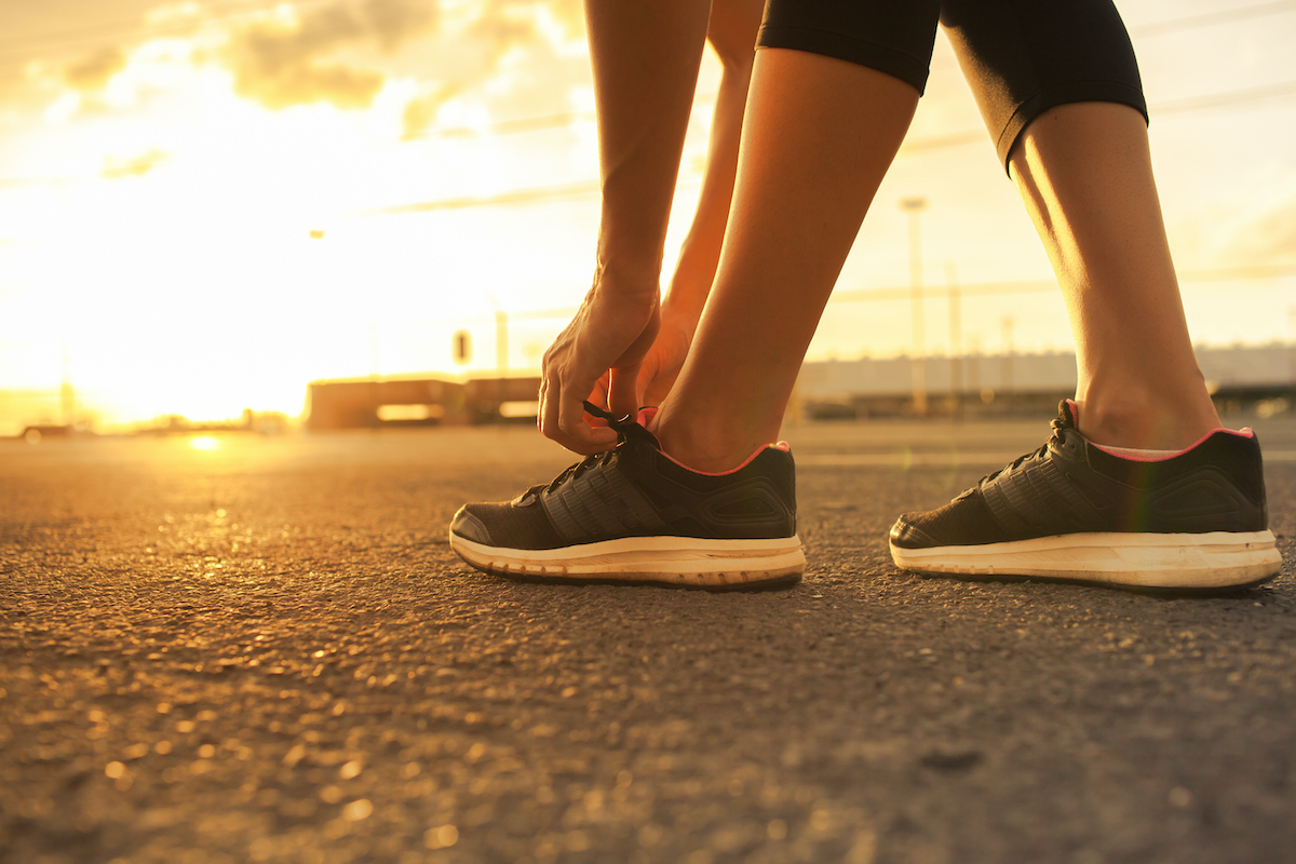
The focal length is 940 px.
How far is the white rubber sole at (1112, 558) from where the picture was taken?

64.3 cm

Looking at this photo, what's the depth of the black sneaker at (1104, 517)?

65.2 cm

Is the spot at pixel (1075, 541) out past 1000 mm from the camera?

no

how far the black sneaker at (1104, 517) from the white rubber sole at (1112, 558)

2.9 cm

